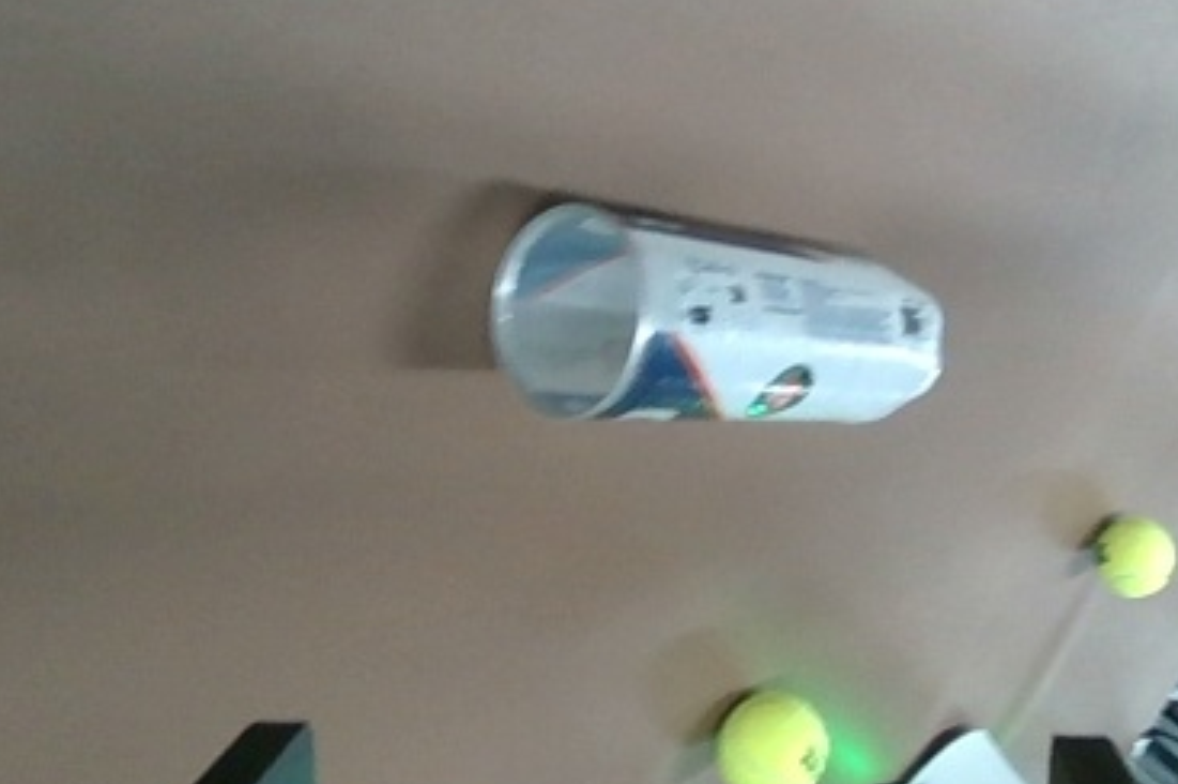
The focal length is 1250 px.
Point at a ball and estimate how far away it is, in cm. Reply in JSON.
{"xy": [775, 737], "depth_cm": 74.3}
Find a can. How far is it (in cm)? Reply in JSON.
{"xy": [633, 316], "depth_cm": 42.5}
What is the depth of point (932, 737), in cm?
106.4
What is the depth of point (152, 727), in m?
0.45
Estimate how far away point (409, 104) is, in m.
0.39
